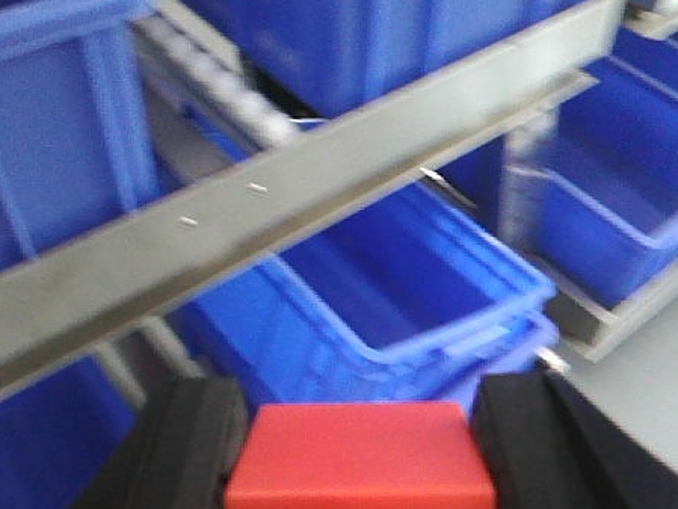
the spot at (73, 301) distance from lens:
0.507 metres.
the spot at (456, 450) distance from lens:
0.104 metres.
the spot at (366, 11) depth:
0.538 metres.
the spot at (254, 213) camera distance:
0.575 metres.
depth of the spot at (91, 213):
0.488 metres.
